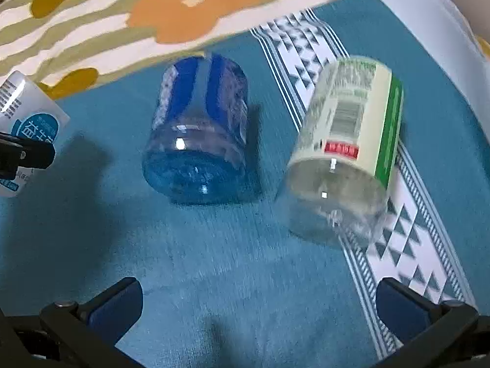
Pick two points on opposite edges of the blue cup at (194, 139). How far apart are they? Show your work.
True span ≈ 10.0 cm
Endpoints: (193, 202), (197, 56)
Apparent span = √((197 - 193)² + (202 - 56)²) = 146 px
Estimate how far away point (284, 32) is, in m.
0.333
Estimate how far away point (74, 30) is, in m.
0.718
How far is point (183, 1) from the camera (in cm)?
69.8
